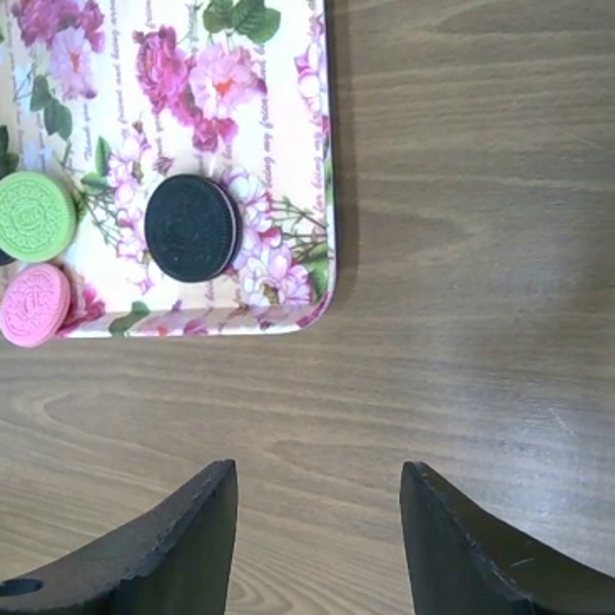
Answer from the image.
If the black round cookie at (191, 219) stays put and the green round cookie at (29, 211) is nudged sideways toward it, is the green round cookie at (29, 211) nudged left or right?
Right

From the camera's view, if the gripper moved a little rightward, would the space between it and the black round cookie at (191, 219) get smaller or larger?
Larger

